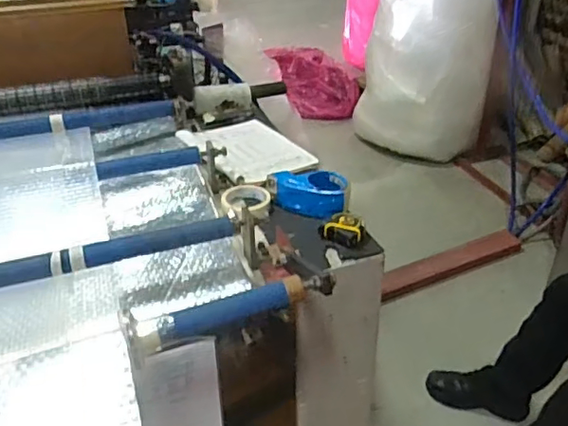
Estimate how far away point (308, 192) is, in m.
1.060
